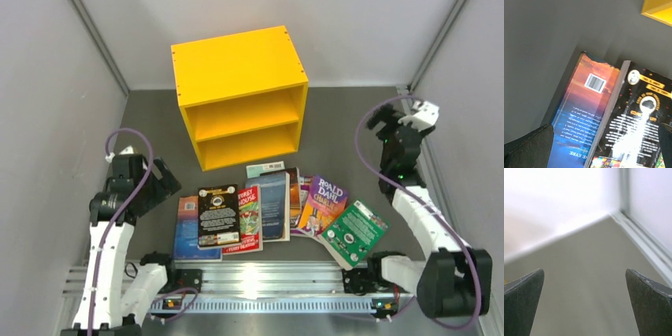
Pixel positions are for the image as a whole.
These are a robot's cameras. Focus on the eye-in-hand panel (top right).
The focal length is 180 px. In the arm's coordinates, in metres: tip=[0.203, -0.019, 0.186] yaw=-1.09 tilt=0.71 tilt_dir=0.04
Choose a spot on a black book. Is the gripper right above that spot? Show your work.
Black book: pixel (639, 127)
Where the gripper would land: (573, 95)
Error right in the image ~ 0.107 m
Error up in the image ~ -0.060 m
Image right, in the arm's axes = (cos(yaw), sin(yaw)) = (cos(-1.09), sin(-1.09)) = (0.462, -0.887)
Image up, in the arm's axes = (-sin(yaw), cos(yaw)) = (0.887, 0.462)
Move = error right * image right + error up * image up = 0.107 * (0.462, -0.887) + (-0.060) * (0.887, 0.462) = (-0.004, -0.123) m
Goal = tip + move = (0.203, -0.019) + (-0.004, -0.123) = (0.199, -0.142) m
Distance to move = sqrt((-0.004)**2 + (-0.123)**2) = 0.123 m
Lined up (within 0.02 m)? 0.123 >= 0.02, so no
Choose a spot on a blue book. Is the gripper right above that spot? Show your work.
Blue book: pixel (581, 118)
Where the gripper would land: (573, 95)
Error right in the image ~ 0.010 m
Error up in the image ~ -0.039 m
Image right, in the arm's axes = (cos(yaw), sin(yaw)) = (cos(-1.09), sin(-1.09)) = (0.462, -0.887)
Image up, in the arm's axes = (-sin(yaw), cos(yaw)) = (0.887, 0.462)
Move = error right * image right + error up * image up = 0.010 * (0.462, -0.887) + (-0.039) * (0.887, 0.462) = (-0.030, -0.027) m
Goal = tip + move = (0.203, -0.019) + (-0.030, -0.027) = (0.173, -0.046) m
Distance to move = sqrt((-0.030)**2 + (-0.027)**2) = 0.040 m
Lined up (within 0.02 m)? 0.040 >= 0.02, so no
